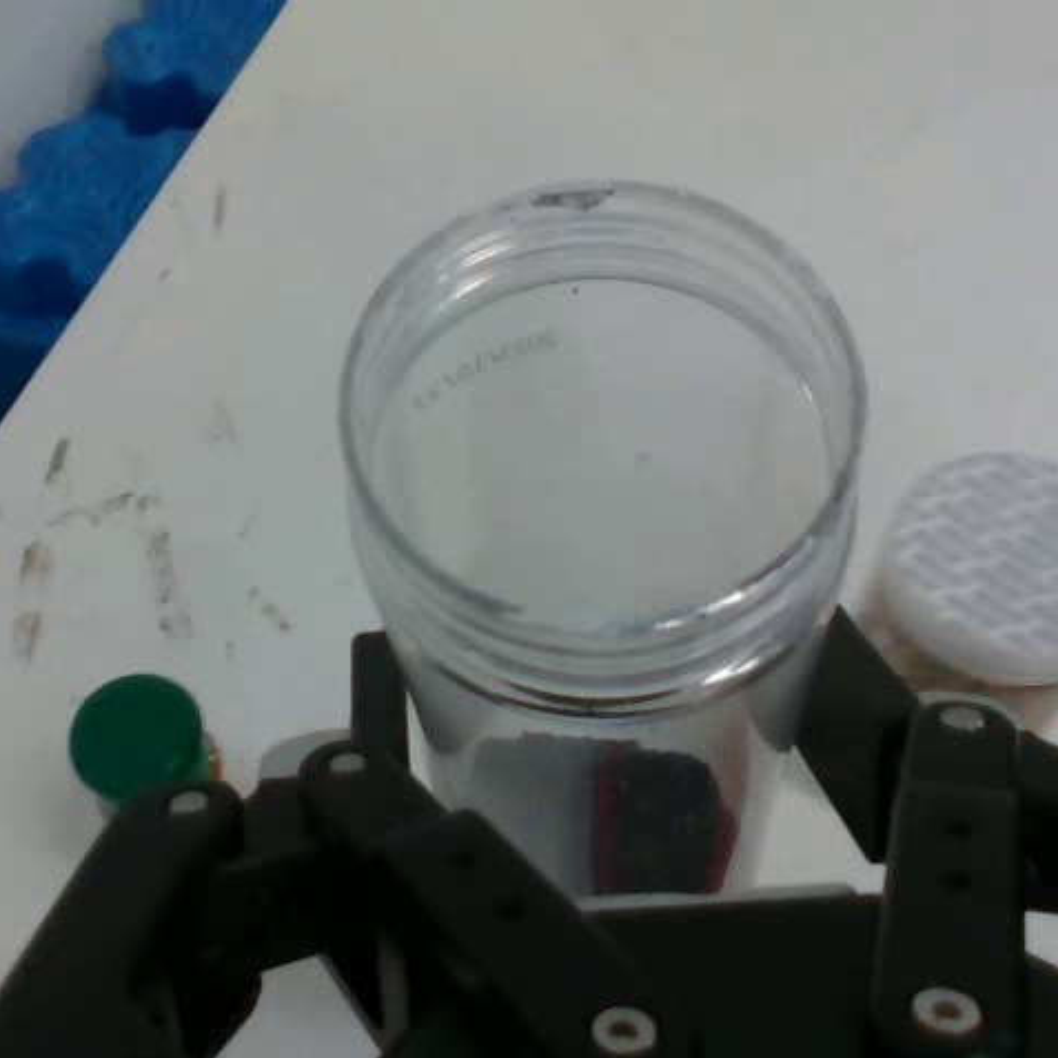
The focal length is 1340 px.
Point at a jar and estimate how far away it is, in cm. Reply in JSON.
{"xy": [608, 378], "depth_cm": 18.1}
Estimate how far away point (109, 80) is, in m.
0.781
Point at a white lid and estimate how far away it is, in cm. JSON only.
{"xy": [994, 564], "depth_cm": 35.0}
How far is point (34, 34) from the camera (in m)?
0.733
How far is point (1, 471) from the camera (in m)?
0.544
